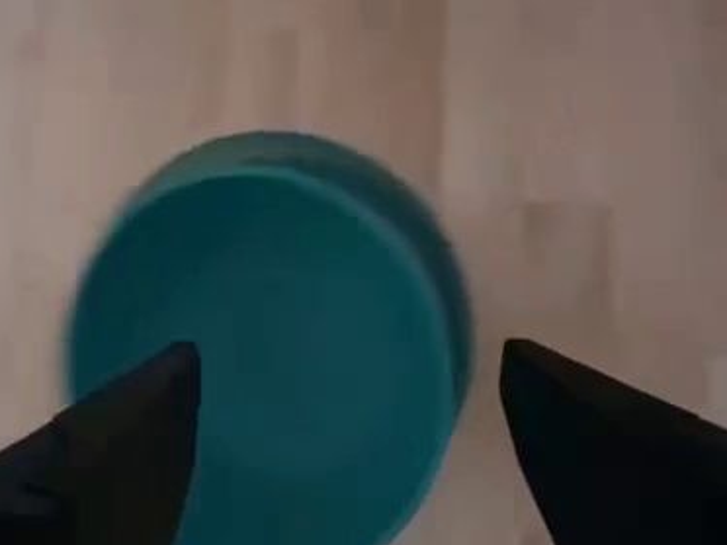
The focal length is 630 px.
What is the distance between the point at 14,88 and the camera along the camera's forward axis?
1.287 feet

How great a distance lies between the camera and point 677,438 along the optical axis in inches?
2.93

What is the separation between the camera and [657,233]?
0.33m

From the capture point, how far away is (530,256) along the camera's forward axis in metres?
0.34

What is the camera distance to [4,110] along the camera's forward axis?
1.283 ft

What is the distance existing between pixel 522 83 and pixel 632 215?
0.09 m

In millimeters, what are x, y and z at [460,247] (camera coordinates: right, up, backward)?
(50, 14, -345)

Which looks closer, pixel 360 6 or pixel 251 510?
pixel 251 510

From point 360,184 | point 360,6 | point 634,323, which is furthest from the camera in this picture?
point 360,6

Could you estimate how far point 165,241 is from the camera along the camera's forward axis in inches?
9.58

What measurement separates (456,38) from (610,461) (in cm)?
32.1

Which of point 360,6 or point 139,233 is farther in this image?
point 360,6

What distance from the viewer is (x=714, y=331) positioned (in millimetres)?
325

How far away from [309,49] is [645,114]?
0.19 meters

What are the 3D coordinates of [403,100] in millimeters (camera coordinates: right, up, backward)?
(22, 97, -359)

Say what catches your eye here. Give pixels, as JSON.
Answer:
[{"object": "teal bowl", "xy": [264, 354]}]

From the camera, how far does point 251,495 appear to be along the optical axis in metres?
0.24

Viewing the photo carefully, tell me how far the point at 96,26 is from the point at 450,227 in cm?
26.1
